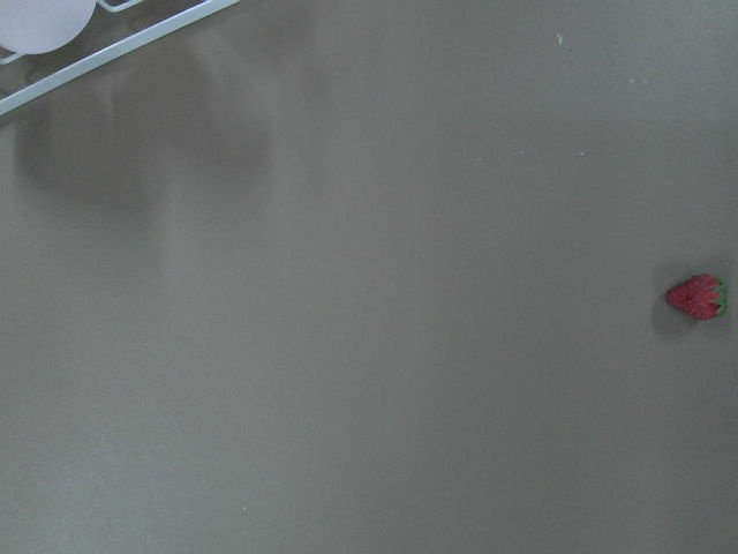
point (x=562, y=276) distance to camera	0.390m.
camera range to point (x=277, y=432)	0.390m.
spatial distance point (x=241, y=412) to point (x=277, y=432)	0.030m.
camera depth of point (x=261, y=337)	0.390m.
